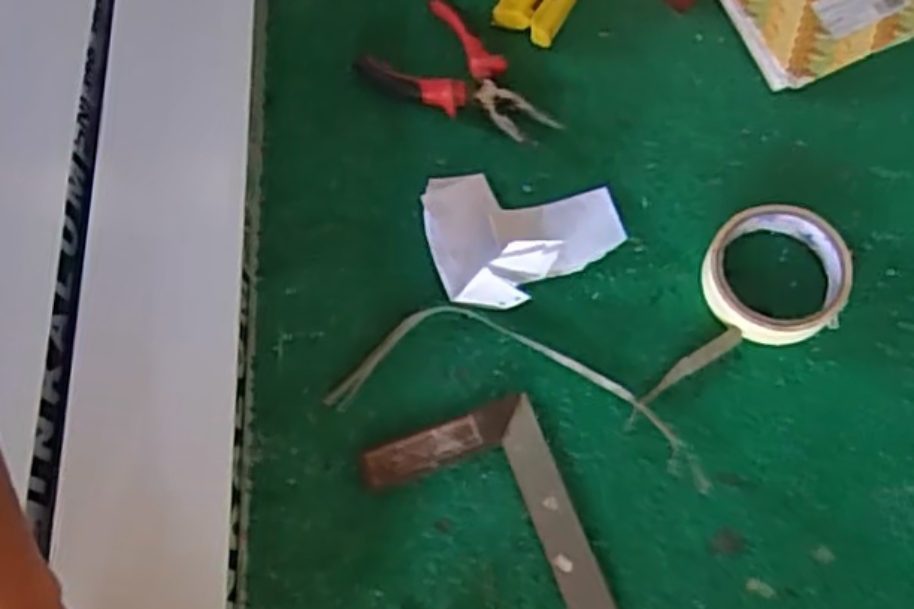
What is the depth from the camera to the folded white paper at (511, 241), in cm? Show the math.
Opposite edges: (424, 235), (628, 235)
Actual size across the view ≈ 13.3 cm
Size in the image = 628 - 424 = 204 px
Focal length ≈ 900 px
Distance from the camera = focal length * actual size / size in the image = 900 * 13.3 / 204 = 58.7 cm
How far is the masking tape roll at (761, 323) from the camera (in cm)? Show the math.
Opposite edges: (699, 274), (853, 274)
Actual size across the view ≈ 10.0 cm
Size in the image = 853 - 699 = 154 px
Distance from the camera = focal length * actual size / size in the image = 900 * 10.0 / 154 = 58.4 cm
